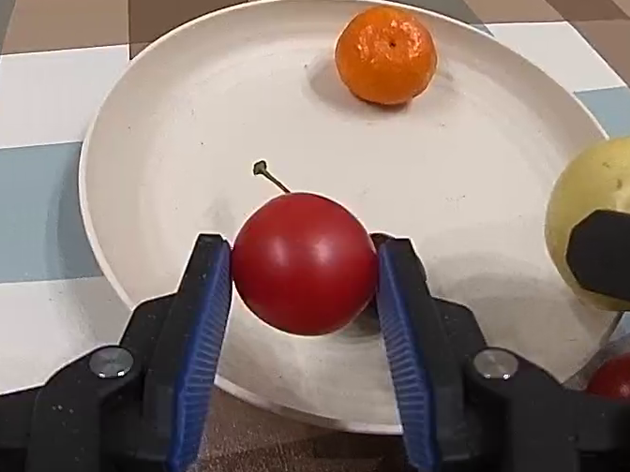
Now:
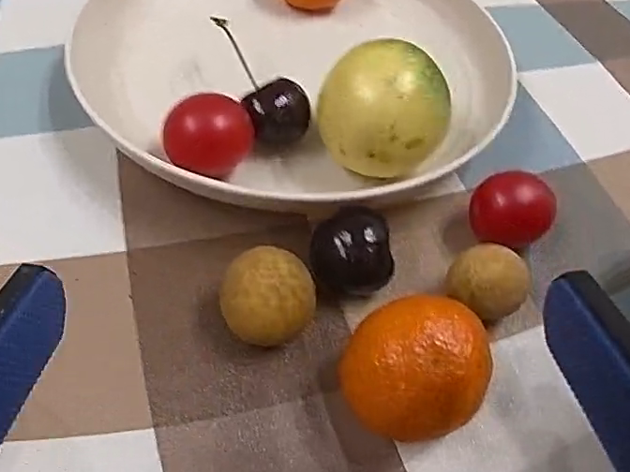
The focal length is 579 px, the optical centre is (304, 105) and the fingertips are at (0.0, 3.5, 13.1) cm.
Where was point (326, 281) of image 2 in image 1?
out of view
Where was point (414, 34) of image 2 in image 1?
[506, 137]
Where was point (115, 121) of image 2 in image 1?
[135, 261]
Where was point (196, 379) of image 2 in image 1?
out of view
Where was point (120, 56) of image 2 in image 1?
[149, 167]
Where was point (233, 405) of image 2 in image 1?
out of view
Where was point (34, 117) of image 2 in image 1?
[40, 247]
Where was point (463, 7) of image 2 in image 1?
[566, 108]
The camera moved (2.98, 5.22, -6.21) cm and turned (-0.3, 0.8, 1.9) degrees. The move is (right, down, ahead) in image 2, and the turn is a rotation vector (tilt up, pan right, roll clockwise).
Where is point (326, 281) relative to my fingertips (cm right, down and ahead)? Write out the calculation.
Match in image 1: out of view, so can't triangulate
Depth: about 19.8 cm
Right of the camera: about 0.8 cm
Down from the camera: about 6.2 cm
From the fingertips = (right, down, depth) - fingertips = (0.8, 6.2, 19.8) - (0.0, 3.5, 13.1) = (0.8, 2.7, 6.7) cm
If I closed now, would that point be between the fingertips? no
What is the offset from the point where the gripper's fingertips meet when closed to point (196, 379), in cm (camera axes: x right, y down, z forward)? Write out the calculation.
Match in image 1: out of view, so can't triangulate
Depth: about 17.4 cm
Right of the camera: about -3.6 cm
Down from the camera: about 9.1 cm
From the fingertips = (right, down, depth) - fingertips = (-3.6, 9.1, 17.4) - (0.0, 3.5, 13.1) = (-3.6, 5.6, 4.3) cm
If I closed now, would that point be between the fingertips? no
